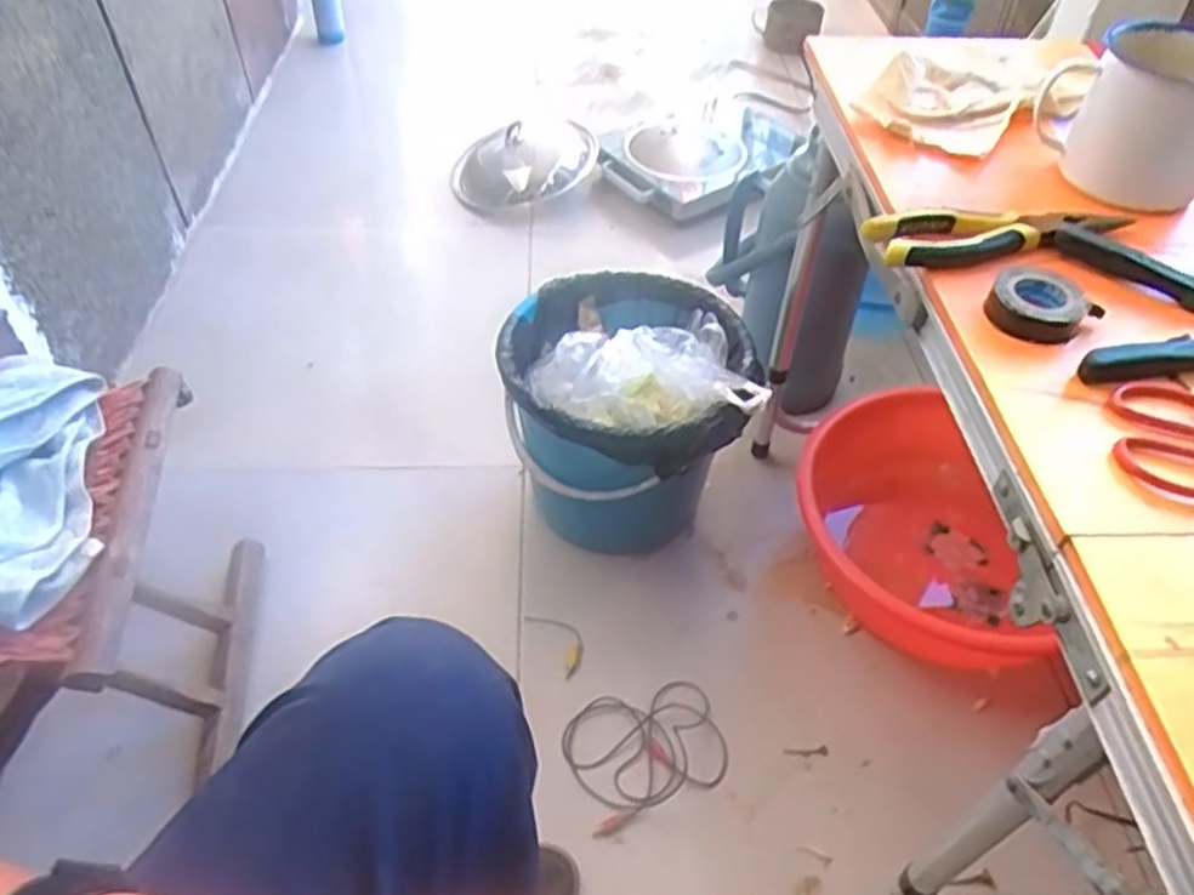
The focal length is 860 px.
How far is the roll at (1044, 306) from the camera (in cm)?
51.3
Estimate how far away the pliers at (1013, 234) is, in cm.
56.7
